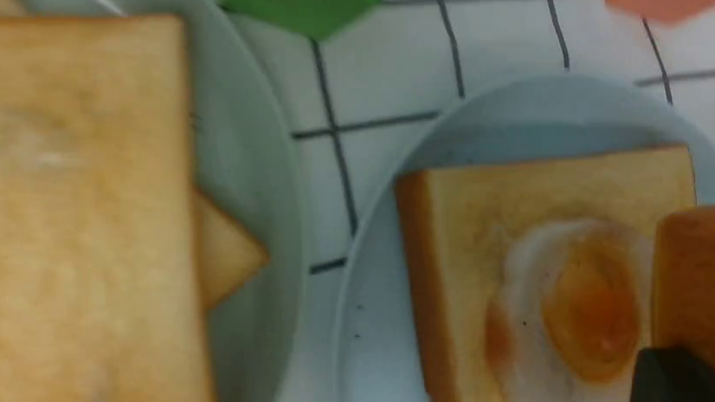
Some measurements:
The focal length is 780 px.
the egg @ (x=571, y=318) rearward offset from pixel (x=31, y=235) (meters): 0.07
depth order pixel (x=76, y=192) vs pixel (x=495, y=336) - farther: pixel (x=495, y=336)
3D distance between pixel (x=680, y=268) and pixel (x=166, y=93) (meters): 0.12
